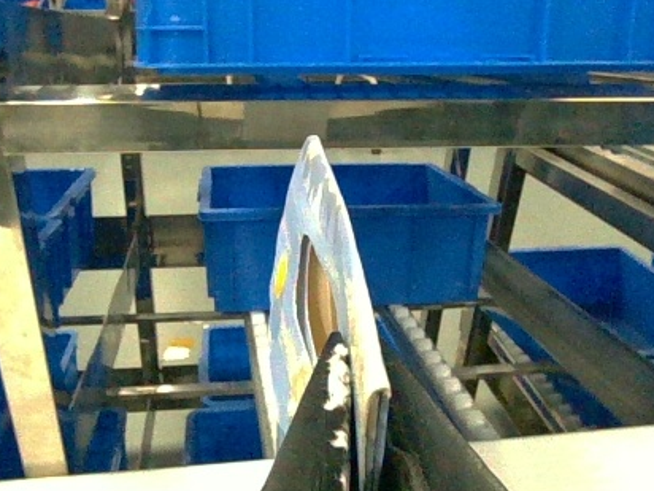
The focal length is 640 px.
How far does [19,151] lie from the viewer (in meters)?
0.413

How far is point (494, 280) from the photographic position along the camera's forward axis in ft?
3.758

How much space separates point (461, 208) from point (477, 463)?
963 millimetres

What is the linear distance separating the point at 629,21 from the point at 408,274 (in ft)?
2.102

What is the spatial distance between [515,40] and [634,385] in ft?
1.739

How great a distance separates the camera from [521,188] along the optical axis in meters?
1.277

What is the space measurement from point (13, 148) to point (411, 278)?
738 millimetres

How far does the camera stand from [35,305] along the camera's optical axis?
0.474 m

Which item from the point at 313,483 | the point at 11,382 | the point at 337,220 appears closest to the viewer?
the point at 313,483

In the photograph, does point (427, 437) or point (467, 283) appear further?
point (467, 283)

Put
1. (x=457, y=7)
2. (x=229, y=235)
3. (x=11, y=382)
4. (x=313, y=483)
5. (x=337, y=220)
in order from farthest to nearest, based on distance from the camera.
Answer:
(x=229, y=235)
(x=11, y=382)
(x=457, y=7)
(x=337, y=220)
(x=313, y=483)

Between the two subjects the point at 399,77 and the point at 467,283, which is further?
the point at 467,283

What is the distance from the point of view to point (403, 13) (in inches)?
16.25

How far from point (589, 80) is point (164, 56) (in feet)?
1.085

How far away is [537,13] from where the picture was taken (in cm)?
42.9

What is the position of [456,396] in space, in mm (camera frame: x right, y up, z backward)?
(158, -184, -806)

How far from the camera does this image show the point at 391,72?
0.428m

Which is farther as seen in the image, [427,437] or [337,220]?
[337,220]

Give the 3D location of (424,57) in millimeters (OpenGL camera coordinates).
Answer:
(65, 127, -427)

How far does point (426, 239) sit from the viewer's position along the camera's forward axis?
1.025m

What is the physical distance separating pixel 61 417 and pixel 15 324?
108 mm

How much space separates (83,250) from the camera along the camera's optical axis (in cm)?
115.5

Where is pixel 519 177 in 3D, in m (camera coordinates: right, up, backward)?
(0.376, 0.136, -1.265)
